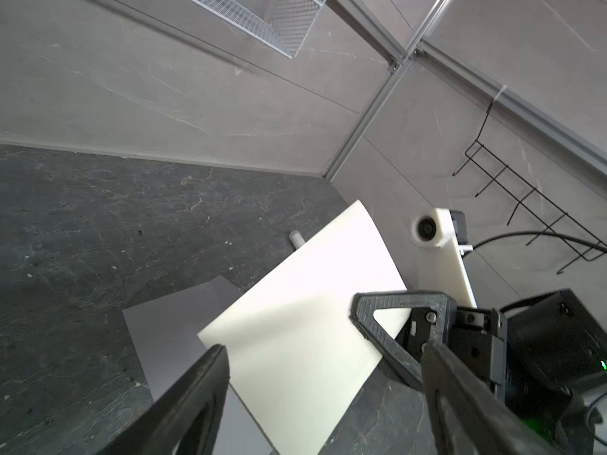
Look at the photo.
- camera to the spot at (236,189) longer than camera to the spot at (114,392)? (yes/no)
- Yes
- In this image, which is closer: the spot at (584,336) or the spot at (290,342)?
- That's the spot at (290,342).
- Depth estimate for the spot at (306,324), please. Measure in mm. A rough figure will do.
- It's about 150 millimetres away.
